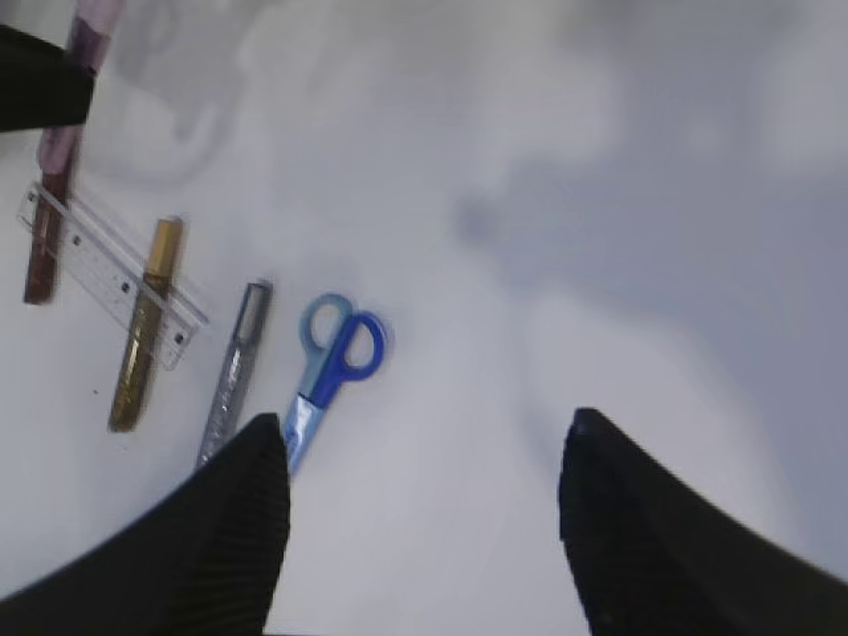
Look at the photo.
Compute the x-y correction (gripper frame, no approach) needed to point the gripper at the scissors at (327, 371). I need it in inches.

The sideways and vertical offset from the gripper's axis to the scissors at (327, 371) is 1.8in left and 4.2in down.

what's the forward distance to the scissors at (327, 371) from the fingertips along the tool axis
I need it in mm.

In the pointing direction, the distance still to close between the jaws and the scissors at (327, 371) is 197mm.

